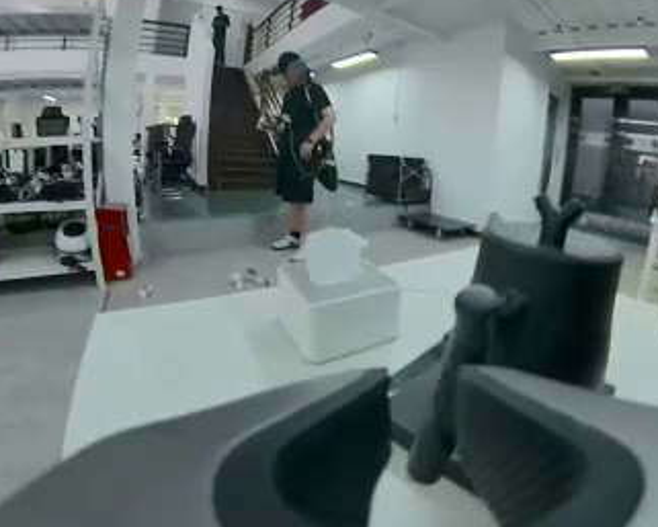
**Question:** Compute the norm of the vector from pixel (505, 187) to pixel (628, 300).
[A] 7717 mm
[B] 3714 mm
[C] 1788 mm
[D] 861 mm
**Answer:** B

**Question:** So how far away from us is pixel (406, 411) in this picture?
[A] 980 mm
[B] 491 mm
[C] 246 mm
**Answer:** C

**Question:** Which has more distance from the camera: pixel (296, 169) or pixel (505, 187)?
[A] pixel (296, 169)
[B] pixel (505, 187)
**Answer:** B

**Question:** Is it pixel (476, 322) or pixel (628, 300) that's closer to the camera?
[A] pixel (628, 300)
[B] pixel (476, 322)
**Answer:** B

